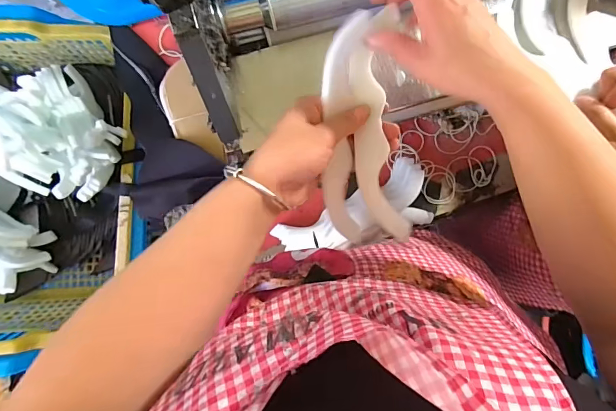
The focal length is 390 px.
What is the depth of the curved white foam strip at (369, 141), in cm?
35.5
